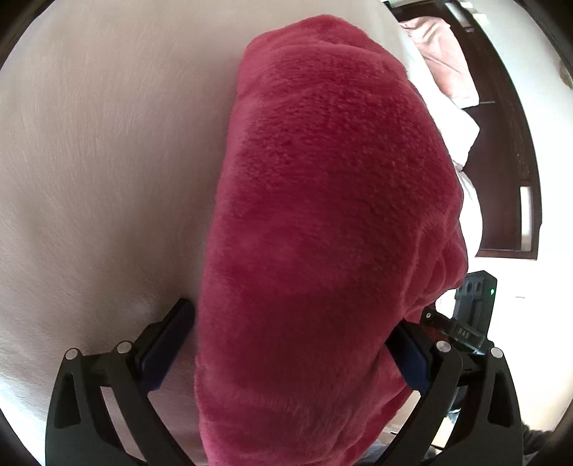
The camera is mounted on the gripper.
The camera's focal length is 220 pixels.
Quick one: depth of pixel x=163, y=146 (mm)?
Answer:
about 77 mm
Check whether the distance from the camera to pixel x=206, y=94 exceeds 36 mm.
Answer:
yep
For the log: distance between pixel x=162, y=283 and pixel x=152, y=270 (mm)?
Answer:
about 7 mm
Give an estimate of the distance between pixel x=163, y=146 and pixel x=143, y=149. Give it in mm.
Answer:
about 9 mm
distance camera pixel x=152, y=270
Give it in mm.
Answer:
about 79 mm
